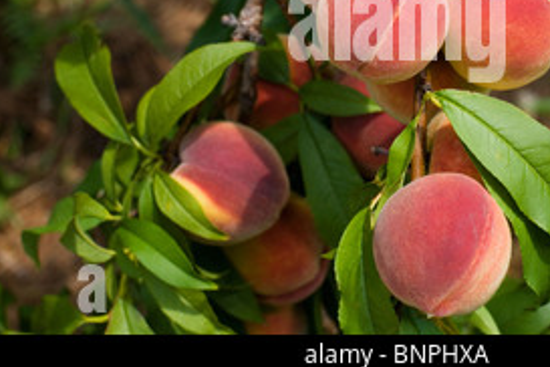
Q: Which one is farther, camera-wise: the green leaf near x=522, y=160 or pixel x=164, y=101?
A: Pixel x=164, y=101.
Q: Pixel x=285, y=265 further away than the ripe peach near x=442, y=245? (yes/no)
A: Yes.
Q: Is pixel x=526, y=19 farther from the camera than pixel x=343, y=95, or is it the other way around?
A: Pixel x=343, y=95.
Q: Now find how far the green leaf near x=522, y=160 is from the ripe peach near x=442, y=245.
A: 2.4 inches.
